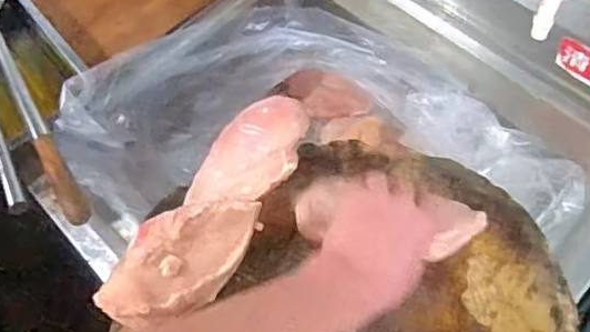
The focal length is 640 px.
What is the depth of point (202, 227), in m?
0.63
